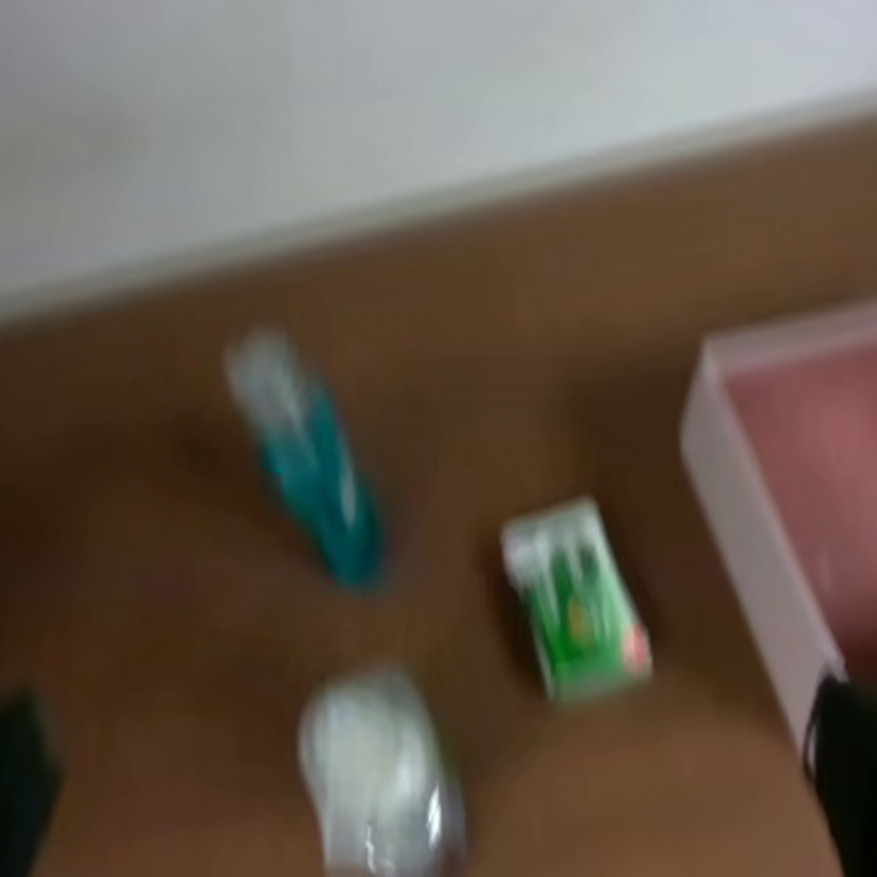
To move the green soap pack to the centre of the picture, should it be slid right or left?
Left.
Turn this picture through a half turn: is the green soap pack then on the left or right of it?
Left.
